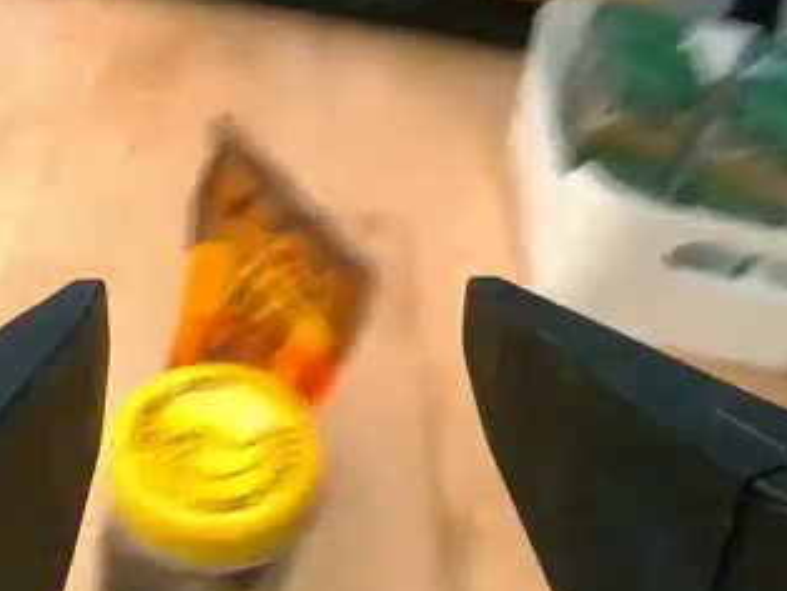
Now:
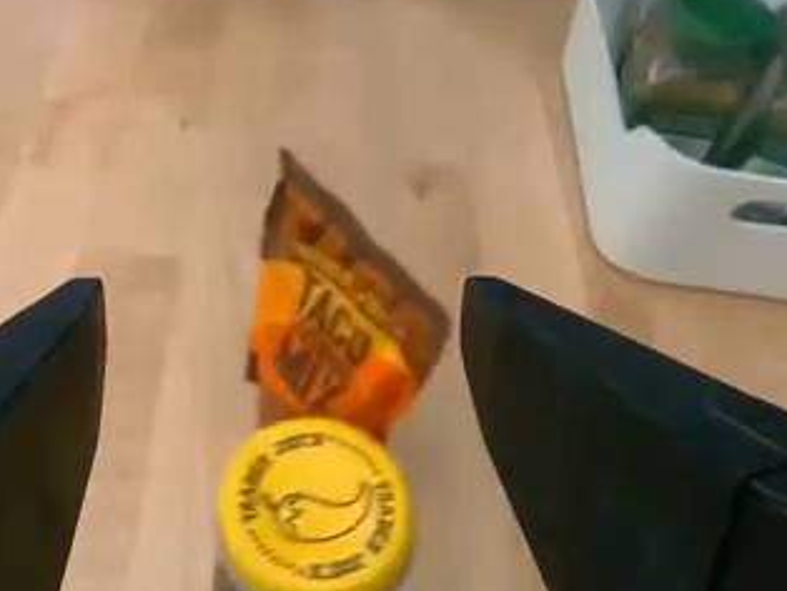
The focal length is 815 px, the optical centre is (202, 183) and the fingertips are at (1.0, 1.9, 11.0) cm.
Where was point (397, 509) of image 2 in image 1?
[303, 453]
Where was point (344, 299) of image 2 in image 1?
[271, 272]
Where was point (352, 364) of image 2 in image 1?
[272, 349]
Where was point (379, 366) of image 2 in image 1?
[303, 345]
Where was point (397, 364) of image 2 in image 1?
[322, 336]
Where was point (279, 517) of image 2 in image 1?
[171, 454]
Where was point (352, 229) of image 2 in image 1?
[287, 196]
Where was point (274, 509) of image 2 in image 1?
[166, 446]
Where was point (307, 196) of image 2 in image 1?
[243, 168]
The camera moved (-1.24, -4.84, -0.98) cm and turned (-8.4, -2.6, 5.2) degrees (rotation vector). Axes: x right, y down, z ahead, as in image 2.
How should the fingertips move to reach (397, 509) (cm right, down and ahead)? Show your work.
In image 1: (303, 453)
Lens distortion: small
Corrected for the turn = (303, 453) rotated by (8.4, 2.6, -5.2) degrees = (355, 316)
Parallax in y = 316 - 509 = -193 px
Pixels from centre = 316 - 183 = 133 px
Depth = (focal length · move down - pixels from centre · move ahead) / parallax = (815 · (-4.84) - 133 · (-0.98)) / (-193) = (-3944.6 - (-130.34)) / (-193) = -3814.26 / (-193) = 19.8 cm
Right of the camera = (x - centre x) · depth / focal length = (397 - 202) · 19.8 / 815 = 4.7 cm
Down from the camera = (y - centre y) · depth / focal length = (509 - 183) · 19.8 / 815 = 7.9 cm
Offset = (right, down, depth) - fingertips = (4.7, 7.9, 19.8) - (1.0, 1.9, 11.0) = (3.7, 6.0, 8.8) cm
Between the fingers? no
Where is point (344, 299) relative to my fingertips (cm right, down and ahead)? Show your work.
In image 1: (271, 272)
Lens distortion: small
Corrected for the turn = (271, 272) rotated by (8.4, 2.6, -5.2) degrees = (310, 144)
Parallax in y = 144 - 299 = -155 px
Pixels from centre = 144 - 183 = -39 px
Depth = (focal length · move down - pixels from centre · move ahead) / parallax = (815 · (-4.84) - (-39) · (-0.98)) / (-155) = (-3944.6 - 38.22) / (-155) = -3982.82 / (-155) = 25.7 cm
Right of the camera = (x - centre x) · depth / focal length = (344 - 202) · 25.7 / 815 = 4.5 cm
Down from the camera = (y - centre y) · depth / focal length = (299 - 183) · 25.7 / 815 = 3.7 cm
Offset = (right, down, depth) - fingertips = (4.5, 3.7, 25.7) - (1.0, 1.9, 11.0) = (3.5, 1.8, 14.7) cm
Between the fingers? no
